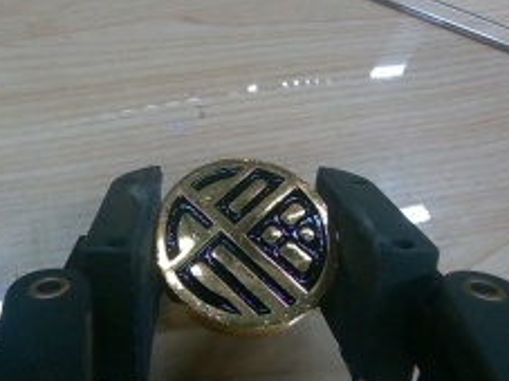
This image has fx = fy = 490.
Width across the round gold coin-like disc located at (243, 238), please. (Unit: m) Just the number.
0.028

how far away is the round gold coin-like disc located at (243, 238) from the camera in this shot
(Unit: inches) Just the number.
3.0

